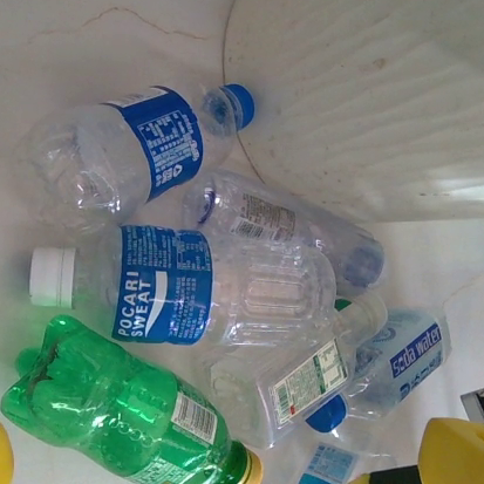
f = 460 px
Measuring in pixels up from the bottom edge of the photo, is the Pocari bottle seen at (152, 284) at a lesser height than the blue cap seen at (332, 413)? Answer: no
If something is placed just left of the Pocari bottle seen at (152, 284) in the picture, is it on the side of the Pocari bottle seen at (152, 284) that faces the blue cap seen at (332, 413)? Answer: no
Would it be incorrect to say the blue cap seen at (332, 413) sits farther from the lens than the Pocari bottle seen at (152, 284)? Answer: no
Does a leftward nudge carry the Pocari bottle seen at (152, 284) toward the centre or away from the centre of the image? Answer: away from the centre
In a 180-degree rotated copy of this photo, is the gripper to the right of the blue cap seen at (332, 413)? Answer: yes
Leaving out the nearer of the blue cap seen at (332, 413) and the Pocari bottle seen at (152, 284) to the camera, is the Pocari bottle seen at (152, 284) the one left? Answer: no
